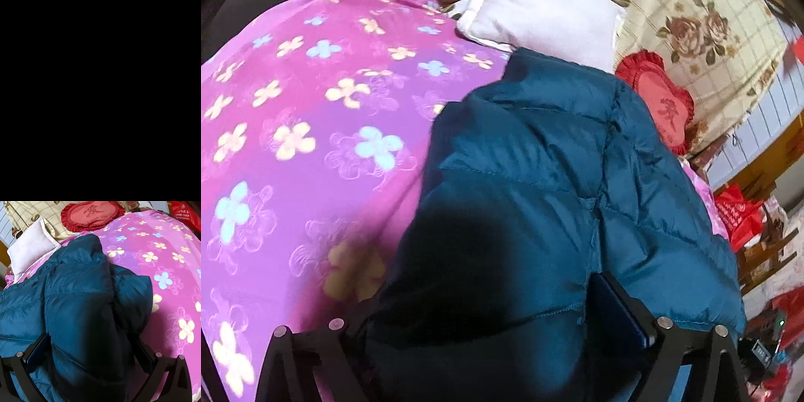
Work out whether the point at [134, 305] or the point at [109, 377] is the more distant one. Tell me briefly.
I'd go with the point at [134, 305].
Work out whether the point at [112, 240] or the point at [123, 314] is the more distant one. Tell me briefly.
I'd go with the point at [112, 240].
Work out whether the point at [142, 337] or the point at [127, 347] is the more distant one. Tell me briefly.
I'd go with the point at [142, 337].
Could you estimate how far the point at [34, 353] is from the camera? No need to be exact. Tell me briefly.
It's roughly 0.06 metres from the lens.
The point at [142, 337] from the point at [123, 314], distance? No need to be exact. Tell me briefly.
Estimated: 0.05 metres.
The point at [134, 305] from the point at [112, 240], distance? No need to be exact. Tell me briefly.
About 0.25 metres.
